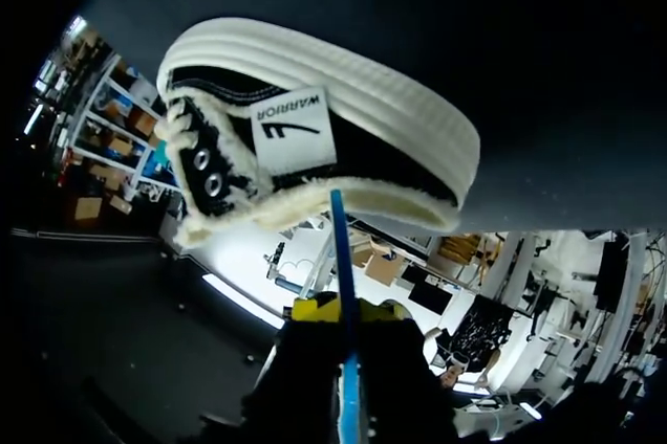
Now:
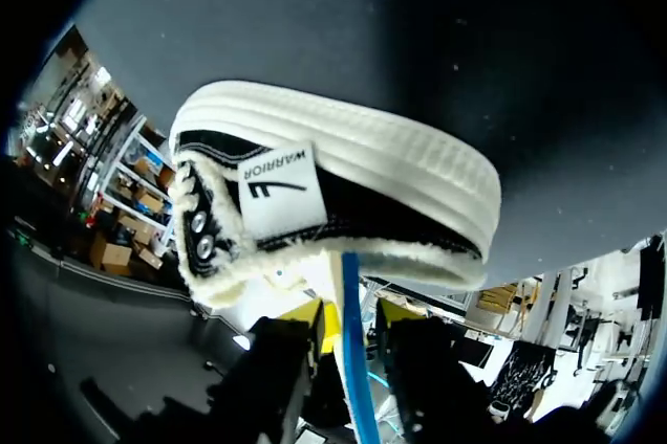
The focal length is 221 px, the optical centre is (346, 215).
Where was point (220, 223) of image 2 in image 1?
[231, 160]
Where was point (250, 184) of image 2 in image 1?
[263, 125]
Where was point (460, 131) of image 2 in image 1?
[457, 99]
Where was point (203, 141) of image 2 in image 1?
[204, 78]
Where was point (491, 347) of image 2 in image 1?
[450, 295]
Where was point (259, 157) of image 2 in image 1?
[272, 99]
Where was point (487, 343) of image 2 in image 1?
[446, 291]
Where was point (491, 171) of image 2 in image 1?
[474, 135]
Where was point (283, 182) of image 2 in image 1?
[297, 125]
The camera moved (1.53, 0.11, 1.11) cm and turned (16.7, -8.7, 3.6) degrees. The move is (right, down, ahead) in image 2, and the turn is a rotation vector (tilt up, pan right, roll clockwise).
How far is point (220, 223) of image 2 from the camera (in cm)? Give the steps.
Match in image 1: (231, 160)
Lens distortion: too large to triangulate
Estimated depth: about 8.8 cm
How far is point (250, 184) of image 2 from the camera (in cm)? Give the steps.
Match in image 1: (263, 125)
Lens distortion: too large to triangulate
Estimated depth: about 8.5 cm
